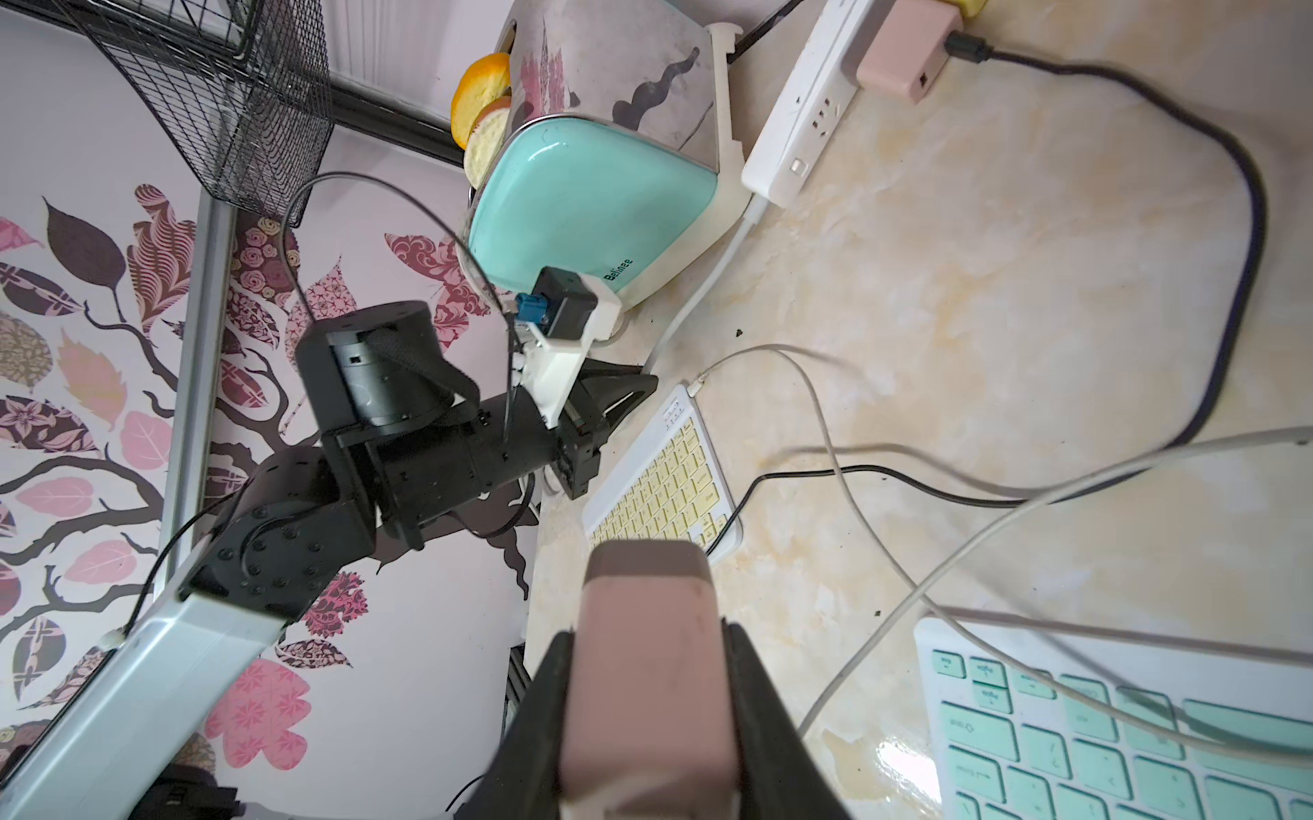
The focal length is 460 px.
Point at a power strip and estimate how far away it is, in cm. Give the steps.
Pixel: (818, 92)
Opposite edges: (788, 79), (845, 108)
Apparent span = √((845 − 788)² + (108 − 79)²) = 64 px
Physical span ≈ 4.3 cm
Distance = focal length × physical span ÷ apparent span = 460 × 4.3 ÷ 64 = 30.9 cm
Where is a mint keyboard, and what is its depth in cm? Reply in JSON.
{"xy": [1032, 756], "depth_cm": 19.3}
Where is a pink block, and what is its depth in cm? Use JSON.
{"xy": [905, 58], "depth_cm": 26.3}
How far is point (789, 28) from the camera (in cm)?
37.6
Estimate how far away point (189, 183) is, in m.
0.560
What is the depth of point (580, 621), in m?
0.084
